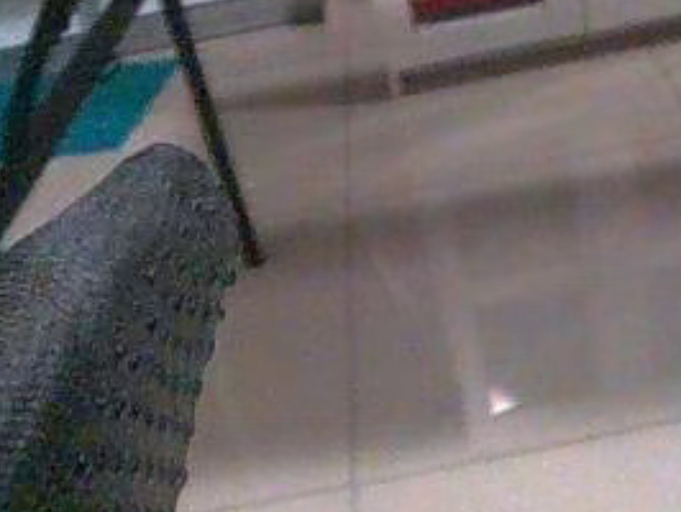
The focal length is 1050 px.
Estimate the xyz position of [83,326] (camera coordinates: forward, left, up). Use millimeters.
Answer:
(74, 17, -4)

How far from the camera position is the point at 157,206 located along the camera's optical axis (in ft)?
0.298

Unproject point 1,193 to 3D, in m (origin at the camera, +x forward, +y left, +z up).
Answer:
(0.855, 0.265, 0.052)

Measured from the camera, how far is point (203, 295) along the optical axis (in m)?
0.098

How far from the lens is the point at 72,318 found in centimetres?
7.4

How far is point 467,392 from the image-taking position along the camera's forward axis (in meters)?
1.226

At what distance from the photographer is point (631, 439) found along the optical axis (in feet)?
3.653

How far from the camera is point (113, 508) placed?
0.077 meters

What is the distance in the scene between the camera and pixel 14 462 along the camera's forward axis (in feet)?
0.214

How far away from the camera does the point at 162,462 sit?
0.087 metres

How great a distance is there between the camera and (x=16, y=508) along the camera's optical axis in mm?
65
